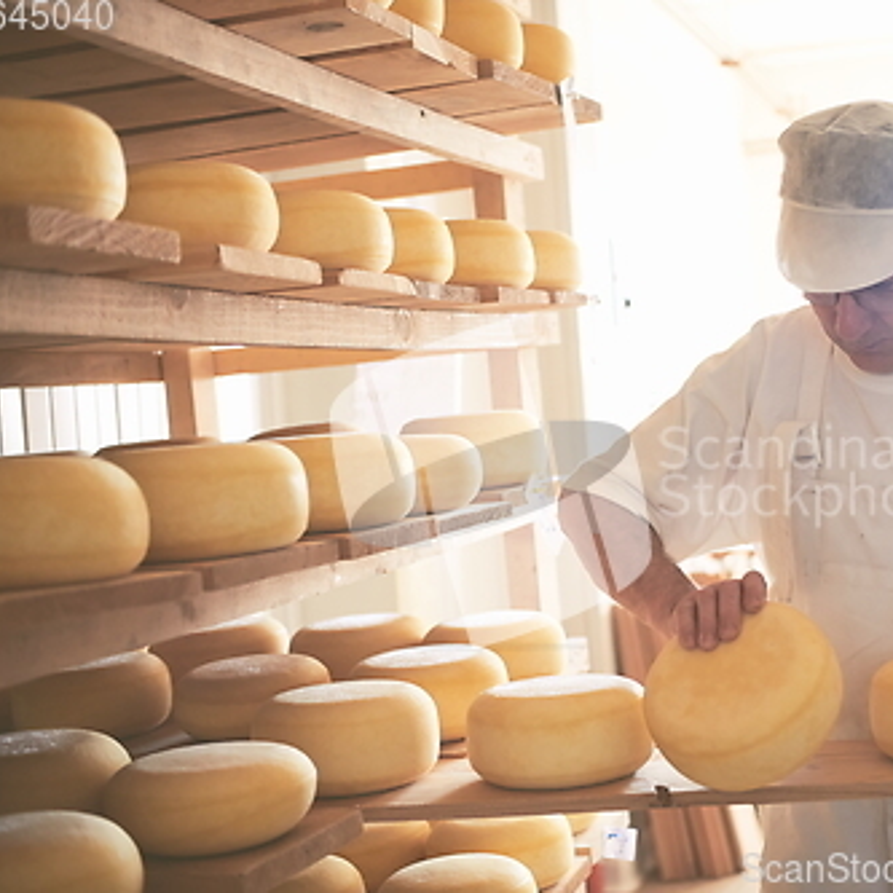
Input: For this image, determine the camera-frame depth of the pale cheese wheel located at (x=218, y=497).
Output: About 2.25 m from the camera.
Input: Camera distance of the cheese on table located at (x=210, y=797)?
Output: It's 2.26 m away.
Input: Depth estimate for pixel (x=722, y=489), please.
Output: 2.73 m from the camera.
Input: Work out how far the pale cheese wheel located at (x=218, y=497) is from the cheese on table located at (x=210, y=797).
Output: 0.35 m
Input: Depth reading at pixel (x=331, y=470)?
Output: 2.50 m, roughly.
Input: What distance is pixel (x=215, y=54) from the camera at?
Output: It's 2.33 m away.
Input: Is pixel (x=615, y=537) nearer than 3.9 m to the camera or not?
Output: yes
